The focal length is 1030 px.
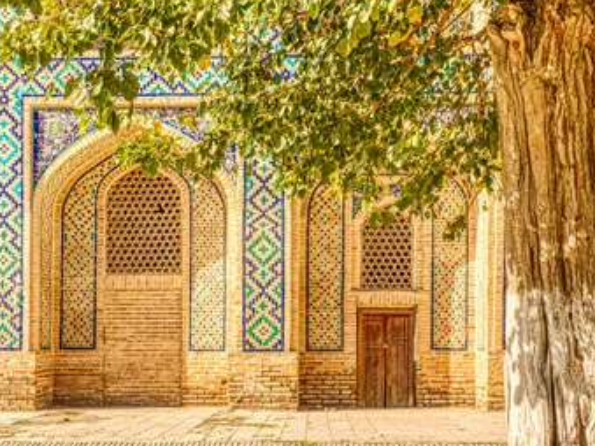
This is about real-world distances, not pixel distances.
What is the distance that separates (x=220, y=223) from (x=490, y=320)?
341 centimetres

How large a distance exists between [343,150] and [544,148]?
185 cm

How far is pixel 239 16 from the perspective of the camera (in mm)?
5551

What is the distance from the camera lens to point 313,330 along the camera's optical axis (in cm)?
1246

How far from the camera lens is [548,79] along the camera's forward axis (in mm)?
5878

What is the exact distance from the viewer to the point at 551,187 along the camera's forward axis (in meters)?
5.92

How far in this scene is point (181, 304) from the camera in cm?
1273

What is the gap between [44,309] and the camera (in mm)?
12396

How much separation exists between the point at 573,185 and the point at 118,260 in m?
7.95

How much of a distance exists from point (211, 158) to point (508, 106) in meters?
2.10

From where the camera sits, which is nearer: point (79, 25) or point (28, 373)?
point (79, 25)

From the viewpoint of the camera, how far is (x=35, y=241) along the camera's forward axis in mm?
12126

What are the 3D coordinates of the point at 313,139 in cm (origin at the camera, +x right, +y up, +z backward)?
(11, 56, -693)

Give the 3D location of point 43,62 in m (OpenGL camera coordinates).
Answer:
(-1.31, 0.83, -5.26)

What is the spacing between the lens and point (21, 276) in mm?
12040

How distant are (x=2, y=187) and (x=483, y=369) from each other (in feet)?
19.8

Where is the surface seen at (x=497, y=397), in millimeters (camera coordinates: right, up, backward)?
(2295, -2003, -12034)

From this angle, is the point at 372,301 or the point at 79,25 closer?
the point at 79,25

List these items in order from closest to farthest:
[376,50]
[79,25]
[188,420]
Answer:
1. [79,25]
2. [376,50]
3. [188,420]

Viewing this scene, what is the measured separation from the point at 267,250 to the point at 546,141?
6.47 m

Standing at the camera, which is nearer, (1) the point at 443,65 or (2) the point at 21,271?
(1) the point at 443,65

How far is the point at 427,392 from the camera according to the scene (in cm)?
1252

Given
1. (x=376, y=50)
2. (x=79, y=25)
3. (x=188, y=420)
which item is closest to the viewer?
(x=79, y=25)
